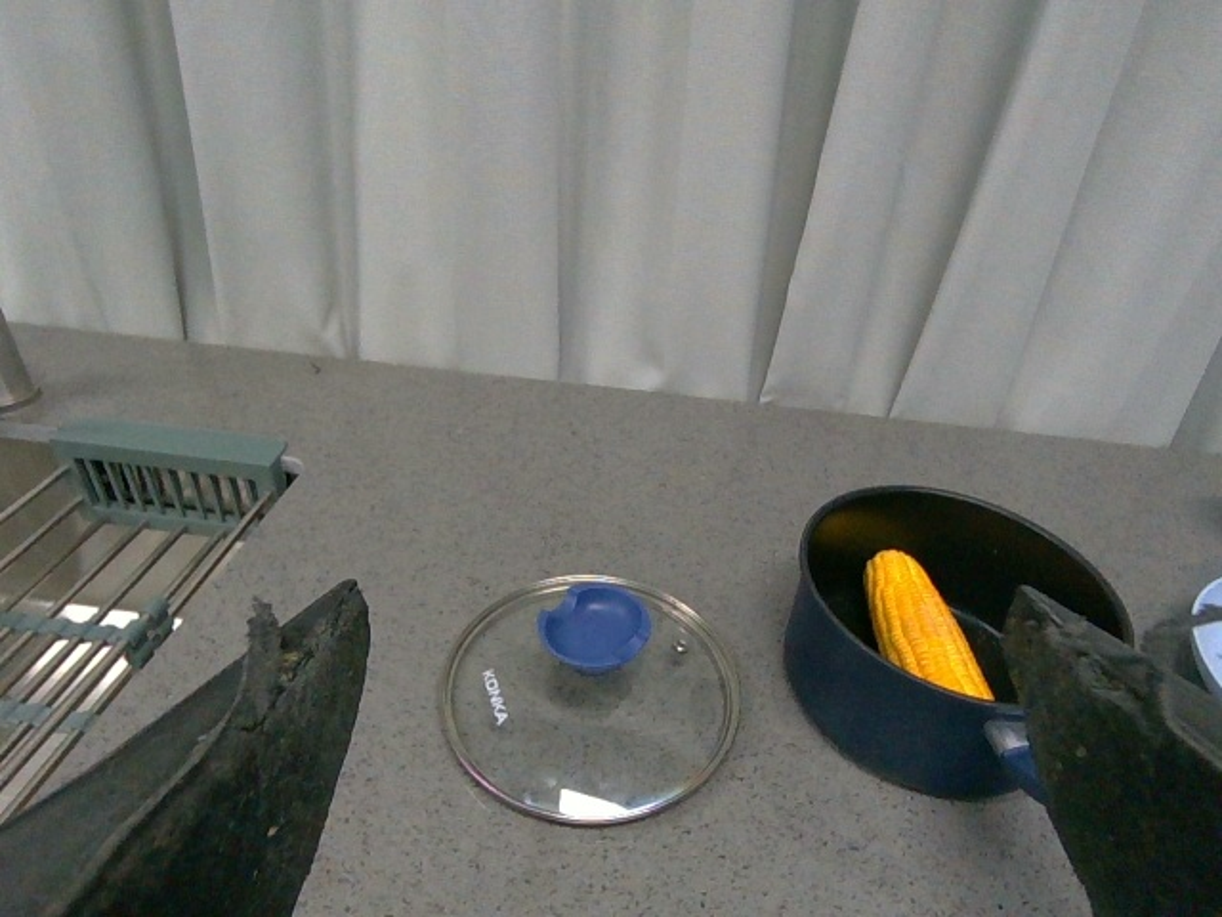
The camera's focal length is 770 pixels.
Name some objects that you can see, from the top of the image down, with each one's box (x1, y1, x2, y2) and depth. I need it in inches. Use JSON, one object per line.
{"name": "white curtain", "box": [0, 0, 1222, 451], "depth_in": 23.8}
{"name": "dish drying rack", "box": [0, 420, 290, 821], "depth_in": 25.6}
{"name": "dark blue pot", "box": [785, 487, 1132, 799], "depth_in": 14.7}
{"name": "yellow corn cob", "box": [865, 550, 993, 701], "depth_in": 16.4}
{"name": "glass pot lid", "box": [441, 575, 739, 825], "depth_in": 17.0}
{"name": "white bowl", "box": [1191, 579, 1222, 699], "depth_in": 18.9}

